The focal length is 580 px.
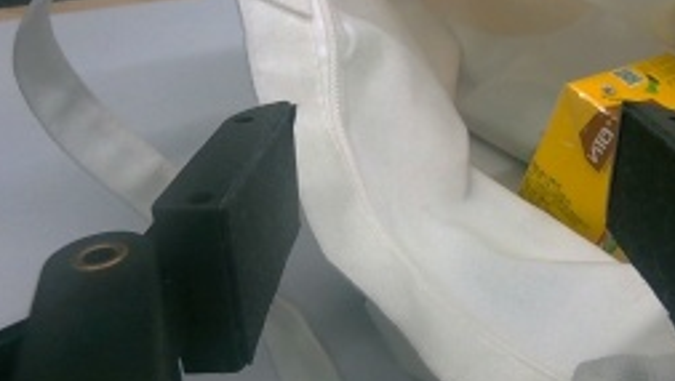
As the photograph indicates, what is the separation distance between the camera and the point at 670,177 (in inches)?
3.31

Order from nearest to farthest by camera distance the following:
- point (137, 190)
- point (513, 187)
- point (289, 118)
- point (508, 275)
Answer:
point (289, 118), point (508, 275), point (137, 190), point (513, 187)

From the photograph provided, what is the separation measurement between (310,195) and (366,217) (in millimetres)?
17

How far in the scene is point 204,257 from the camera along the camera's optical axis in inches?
3.11

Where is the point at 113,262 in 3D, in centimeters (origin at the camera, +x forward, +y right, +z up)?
(7.4, -2.7, -0.9)

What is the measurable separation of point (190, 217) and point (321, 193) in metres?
0.095

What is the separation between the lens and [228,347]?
0.084 metres

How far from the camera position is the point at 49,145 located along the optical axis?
0.307 m

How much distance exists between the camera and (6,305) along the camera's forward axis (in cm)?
24.6

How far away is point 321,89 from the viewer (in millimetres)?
179

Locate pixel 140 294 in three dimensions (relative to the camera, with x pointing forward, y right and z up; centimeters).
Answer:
(6.8, -2.2, -1.1)

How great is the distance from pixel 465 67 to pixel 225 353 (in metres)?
0.238

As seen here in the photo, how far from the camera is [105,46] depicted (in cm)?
36.8

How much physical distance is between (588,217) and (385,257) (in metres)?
0.088

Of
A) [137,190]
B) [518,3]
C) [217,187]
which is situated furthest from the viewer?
[518,3]

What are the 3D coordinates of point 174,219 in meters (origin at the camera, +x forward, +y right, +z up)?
(0.078, -0.020, -0.004)

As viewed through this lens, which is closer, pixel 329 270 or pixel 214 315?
pixel 214 315

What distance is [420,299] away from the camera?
162mm

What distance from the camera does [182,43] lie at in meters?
0.377

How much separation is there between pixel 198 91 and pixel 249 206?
10.88 inches

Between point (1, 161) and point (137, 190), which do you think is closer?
point (137, 190)
